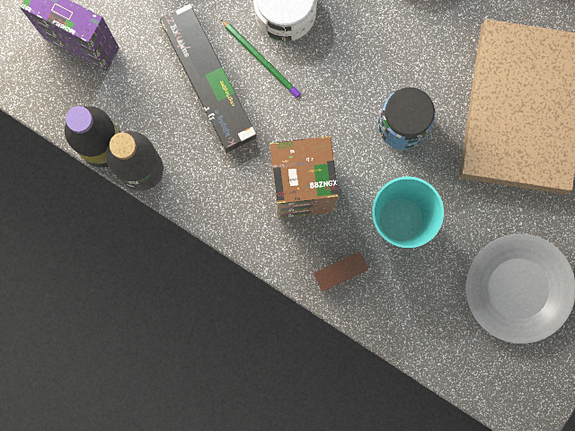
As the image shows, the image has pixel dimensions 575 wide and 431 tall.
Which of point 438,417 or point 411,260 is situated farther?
point 438,417

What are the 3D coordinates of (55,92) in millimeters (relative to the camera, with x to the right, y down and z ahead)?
(-309, -164, 1994)

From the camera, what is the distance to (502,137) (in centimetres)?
194.4

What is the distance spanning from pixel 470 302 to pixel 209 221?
0.358 m

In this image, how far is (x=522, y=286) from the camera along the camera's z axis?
196.9 centimetres

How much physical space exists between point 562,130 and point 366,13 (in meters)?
0.305

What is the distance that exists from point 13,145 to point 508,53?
1.098m

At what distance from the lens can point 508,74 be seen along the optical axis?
1951 mm

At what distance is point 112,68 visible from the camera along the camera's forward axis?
78.63 inches

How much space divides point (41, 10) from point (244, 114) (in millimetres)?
302

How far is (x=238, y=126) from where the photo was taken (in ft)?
6.404

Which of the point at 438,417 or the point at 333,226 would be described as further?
the point at 438,417

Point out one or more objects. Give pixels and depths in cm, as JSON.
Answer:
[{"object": "box", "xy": [73, 30], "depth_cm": 181.2}, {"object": "plate", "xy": [520, 288], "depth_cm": 196.9}]

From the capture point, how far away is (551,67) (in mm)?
1952

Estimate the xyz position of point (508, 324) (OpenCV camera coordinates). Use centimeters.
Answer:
(28.8, 14.3, 196.0)

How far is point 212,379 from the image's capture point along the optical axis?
2681 millimetres

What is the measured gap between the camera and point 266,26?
76.42 inches
